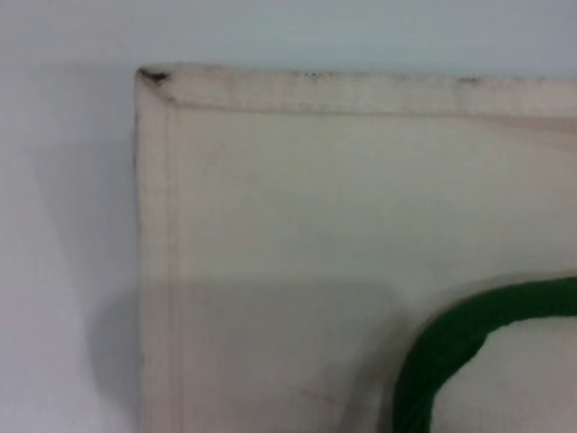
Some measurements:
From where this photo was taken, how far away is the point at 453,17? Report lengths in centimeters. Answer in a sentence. The distance from the camera to the point at 453,17 is 24.8 cm.
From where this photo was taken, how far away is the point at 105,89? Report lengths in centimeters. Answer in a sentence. The distance from the camera to the point at 105,89 is 20.2 cm.
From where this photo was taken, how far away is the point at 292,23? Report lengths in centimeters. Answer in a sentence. The distance from the camera to the point at 292,23 is 22.5 cm.
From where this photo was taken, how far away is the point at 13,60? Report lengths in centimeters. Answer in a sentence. The distance from the camera to the point at 13,60 is 19.6 cm.
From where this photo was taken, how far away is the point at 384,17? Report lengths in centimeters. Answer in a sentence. The distance from the camera to the point at 384,17 is 24.0 cm.
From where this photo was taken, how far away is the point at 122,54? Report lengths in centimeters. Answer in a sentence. The distance from the camera to the point at 122,54 is 20.6 cm.
